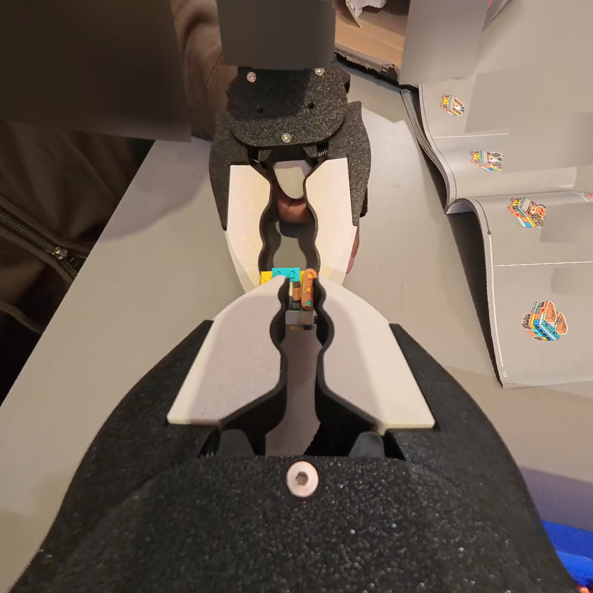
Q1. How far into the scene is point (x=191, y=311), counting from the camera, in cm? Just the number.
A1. 23.3

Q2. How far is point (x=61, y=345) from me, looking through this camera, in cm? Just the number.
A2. 22.4

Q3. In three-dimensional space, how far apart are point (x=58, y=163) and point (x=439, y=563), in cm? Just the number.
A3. 33.5

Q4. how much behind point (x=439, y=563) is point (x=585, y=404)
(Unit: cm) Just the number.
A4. 16.0

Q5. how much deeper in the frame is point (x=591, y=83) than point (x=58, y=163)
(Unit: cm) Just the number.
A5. 9.5

